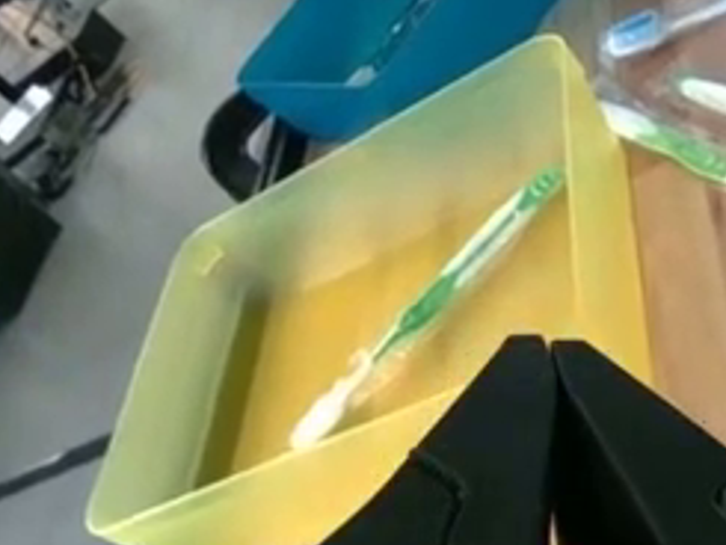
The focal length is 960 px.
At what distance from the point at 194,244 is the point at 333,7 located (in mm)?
260

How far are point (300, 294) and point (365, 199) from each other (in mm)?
84

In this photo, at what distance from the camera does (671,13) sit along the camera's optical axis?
498 millimetres

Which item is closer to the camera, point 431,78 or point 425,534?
point 425,534

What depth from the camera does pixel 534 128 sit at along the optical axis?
0.478 m

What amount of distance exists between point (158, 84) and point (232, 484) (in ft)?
13.764

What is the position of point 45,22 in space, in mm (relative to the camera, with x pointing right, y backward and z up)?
(-1677, -5275, 1346)

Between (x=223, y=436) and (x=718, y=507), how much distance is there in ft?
1.566

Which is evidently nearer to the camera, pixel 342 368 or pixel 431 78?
pixel 342 368

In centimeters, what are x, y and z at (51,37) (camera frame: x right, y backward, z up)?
(-159.7, -512.3, 123.0)

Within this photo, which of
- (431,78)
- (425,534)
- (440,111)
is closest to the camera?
(425,534)

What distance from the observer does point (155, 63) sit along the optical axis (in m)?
4.628

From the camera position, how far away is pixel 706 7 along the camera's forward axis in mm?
480

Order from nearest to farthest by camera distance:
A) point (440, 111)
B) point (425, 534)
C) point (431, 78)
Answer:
1. point (425, 534)
2. point (440, 111)
3. point (431, 78)

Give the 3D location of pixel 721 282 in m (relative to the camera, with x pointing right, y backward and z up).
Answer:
(0.144, -0.372, -0.004)

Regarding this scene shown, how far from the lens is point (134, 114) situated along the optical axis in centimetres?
435.6

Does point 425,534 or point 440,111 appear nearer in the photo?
point 425,534

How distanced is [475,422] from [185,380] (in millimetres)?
458

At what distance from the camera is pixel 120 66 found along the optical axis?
16.329 feet

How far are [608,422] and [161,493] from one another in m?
0.429

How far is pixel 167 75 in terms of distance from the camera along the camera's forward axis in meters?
4.427

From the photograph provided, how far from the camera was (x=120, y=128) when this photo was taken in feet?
14.446

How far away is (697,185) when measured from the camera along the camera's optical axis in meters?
0.415
